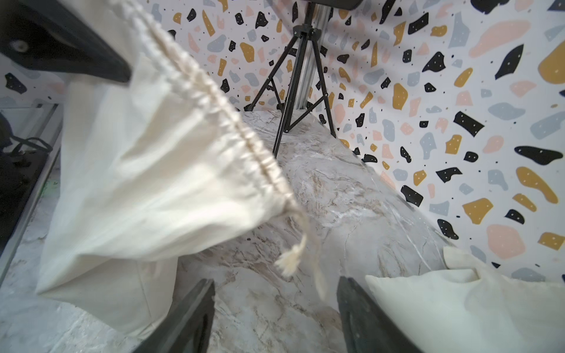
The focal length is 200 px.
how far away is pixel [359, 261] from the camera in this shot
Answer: I'd estimate 353 mm.
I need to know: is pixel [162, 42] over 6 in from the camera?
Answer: No.
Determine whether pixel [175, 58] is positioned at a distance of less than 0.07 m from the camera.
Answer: No.
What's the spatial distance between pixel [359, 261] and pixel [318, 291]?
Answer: It comes to 101 mm.
